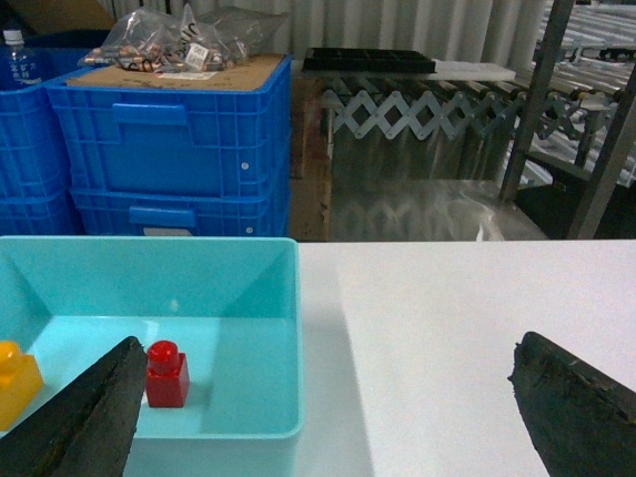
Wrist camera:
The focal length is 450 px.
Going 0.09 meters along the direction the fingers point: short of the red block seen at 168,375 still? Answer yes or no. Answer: Yes.
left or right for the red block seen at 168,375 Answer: Left.
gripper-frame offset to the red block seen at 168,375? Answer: Left 0.110 meters, then down 0.207 meters, then forward 0.189 meters.
